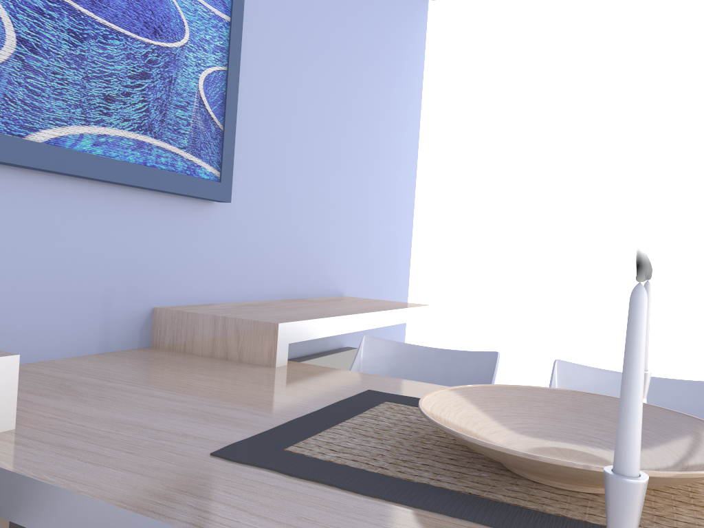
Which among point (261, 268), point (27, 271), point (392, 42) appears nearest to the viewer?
point (27, 271)

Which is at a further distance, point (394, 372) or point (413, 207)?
point (413, 207)

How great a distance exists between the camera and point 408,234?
376 centimetres

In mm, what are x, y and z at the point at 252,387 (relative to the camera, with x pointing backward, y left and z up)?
(-1418, 231, -287)

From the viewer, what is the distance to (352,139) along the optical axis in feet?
9.87

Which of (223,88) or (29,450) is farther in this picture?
(223,88)

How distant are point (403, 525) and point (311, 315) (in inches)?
49.0

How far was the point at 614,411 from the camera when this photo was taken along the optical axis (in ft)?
3.73

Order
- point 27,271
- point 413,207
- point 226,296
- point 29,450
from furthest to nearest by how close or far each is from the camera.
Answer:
point 413,207
point 226,296
point 27,271
point 29,450

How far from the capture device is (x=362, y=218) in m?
3.17

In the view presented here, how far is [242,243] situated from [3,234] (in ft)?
3.05

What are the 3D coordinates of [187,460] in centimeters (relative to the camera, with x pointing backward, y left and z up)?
(-90, 24, -29)

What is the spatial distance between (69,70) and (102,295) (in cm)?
60

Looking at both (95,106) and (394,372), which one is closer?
(95,106)

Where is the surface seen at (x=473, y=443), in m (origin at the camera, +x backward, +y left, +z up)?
(-0.83, -0.16, -0.24)

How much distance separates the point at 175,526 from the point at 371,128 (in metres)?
2.72

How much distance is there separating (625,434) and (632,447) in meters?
0.01

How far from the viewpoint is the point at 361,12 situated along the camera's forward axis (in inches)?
118

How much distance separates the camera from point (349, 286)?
3.09m

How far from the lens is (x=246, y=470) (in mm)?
879

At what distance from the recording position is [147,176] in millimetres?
1731

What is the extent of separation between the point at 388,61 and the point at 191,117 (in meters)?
1.73

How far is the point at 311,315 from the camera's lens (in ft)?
6.40
